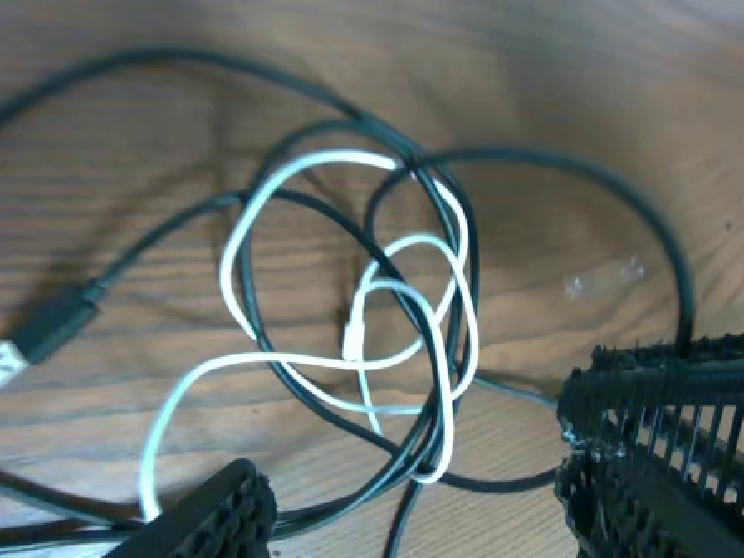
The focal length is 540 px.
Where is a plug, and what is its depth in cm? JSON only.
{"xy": [42, 334], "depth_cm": 18.5}
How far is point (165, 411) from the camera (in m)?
0.21
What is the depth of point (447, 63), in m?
0.30
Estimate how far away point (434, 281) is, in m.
0.28
